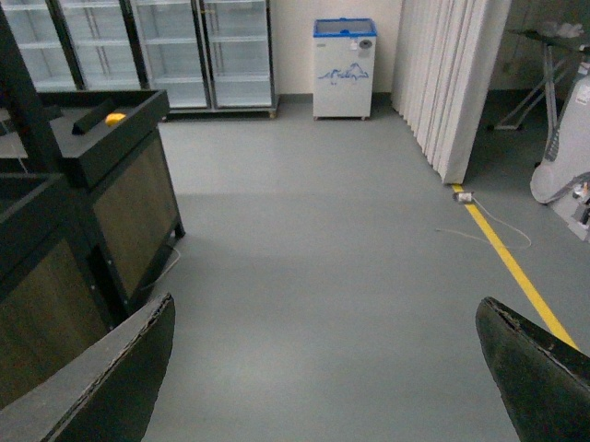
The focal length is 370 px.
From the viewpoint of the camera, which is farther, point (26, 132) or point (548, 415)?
point (26, 132)

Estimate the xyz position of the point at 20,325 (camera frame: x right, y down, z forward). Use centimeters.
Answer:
(-60.3, 22.0, 79.7)

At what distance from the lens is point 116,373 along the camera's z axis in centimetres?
7.2

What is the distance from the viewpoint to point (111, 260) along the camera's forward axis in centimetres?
111.3

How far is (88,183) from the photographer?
1010 mm

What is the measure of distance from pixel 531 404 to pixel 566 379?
0.044ft

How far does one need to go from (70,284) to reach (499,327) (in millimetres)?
1087

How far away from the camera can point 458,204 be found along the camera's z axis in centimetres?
211.7

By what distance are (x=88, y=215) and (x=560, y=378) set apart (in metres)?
1.158

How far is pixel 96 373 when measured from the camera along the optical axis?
0.225ft

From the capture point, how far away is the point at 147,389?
85 mm

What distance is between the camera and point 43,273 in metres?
0.868

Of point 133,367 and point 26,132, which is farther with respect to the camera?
point 26,132

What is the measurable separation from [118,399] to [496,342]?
3.46 inches

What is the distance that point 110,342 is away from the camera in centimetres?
7.8

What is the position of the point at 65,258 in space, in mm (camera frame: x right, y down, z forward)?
(-596, 85, 945)

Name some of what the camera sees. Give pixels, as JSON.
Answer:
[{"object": "yellow fruit", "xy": [115, 119]}, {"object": "desk", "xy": [134, 207]}]

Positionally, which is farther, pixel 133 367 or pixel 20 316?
pixel 20 316
